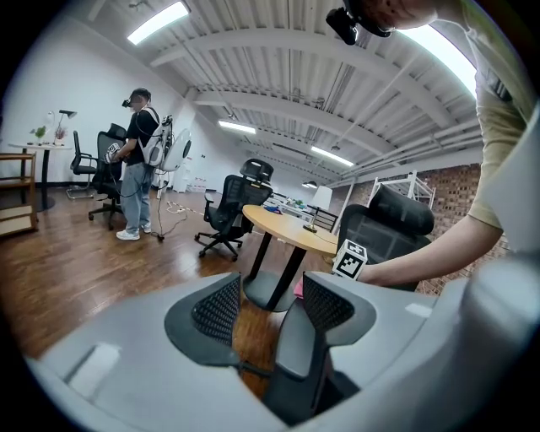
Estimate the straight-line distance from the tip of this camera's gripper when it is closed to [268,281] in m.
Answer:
1.38

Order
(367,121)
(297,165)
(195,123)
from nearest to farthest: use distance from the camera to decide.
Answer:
1. (367,121)
2. (195,123)
3. (297,165)

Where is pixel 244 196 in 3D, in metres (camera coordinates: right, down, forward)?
(-0.258, -0.153, 1.187)

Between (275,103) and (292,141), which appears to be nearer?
(275,103)

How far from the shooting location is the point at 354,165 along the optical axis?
360.2cm

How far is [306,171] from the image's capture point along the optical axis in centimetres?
498.4

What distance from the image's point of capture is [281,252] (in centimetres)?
215.1

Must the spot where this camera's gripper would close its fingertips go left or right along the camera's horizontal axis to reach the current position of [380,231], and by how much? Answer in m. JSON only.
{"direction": "right", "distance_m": 0.452}

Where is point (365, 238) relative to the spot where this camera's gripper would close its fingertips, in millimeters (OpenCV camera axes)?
(374, 53, 330)

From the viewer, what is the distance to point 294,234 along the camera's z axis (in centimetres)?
71.5

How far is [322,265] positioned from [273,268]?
43.91 inches

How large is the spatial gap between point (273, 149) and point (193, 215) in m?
3.97

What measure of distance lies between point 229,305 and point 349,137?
3.12 m

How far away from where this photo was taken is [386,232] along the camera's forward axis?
42.7 cm

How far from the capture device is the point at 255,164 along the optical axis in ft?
3.49

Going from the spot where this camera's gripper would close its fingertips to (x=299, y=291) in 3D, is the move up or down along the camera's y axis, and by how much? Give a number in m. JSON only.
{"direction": "down", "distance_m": 0.196}

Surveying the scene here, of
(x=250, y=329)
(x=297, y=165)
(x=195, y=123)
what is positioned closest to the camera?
(x=250, y=329)

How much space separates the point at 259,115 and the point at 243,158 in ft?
9.03

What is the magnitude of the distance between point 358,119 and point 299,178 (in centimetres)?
351.9

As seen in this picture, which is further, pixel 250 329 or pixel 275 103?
pixel 275 103

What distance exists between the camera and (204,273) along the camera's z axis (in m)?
1.04

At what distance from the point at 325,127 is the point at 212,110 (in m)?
3.67

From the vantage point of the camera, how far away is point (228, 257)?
1.44 m

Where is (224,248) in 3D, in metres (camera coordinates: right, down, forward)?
(-0.623, 0.489, 1.611)

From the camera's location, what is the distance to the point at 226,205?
121.7 cm

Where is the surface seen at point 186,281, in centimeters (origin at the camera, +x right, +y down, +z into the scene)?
(-70.7, 57.6, 86.1)

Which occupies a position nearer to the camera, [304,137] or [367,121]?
[367,121]
